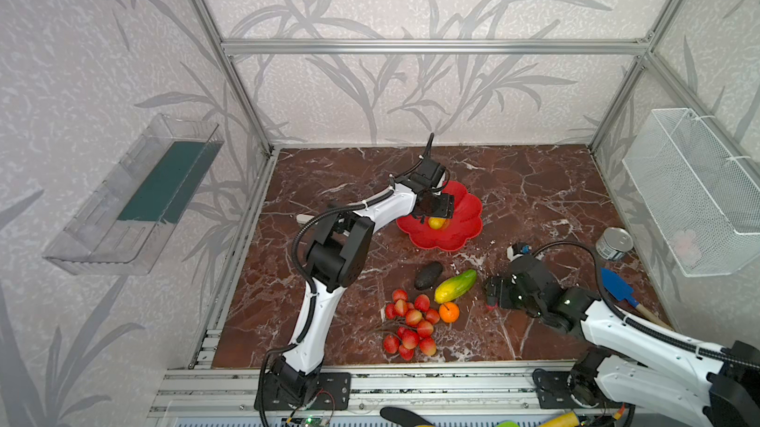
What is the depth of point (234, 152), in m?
1.080
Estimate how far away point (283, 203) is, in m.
1.088
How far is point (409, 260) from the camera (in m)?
0.961
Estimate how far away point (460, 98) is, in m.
1.136
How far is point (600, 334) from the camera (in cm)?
56.0
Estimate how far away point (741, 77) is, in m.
0.725
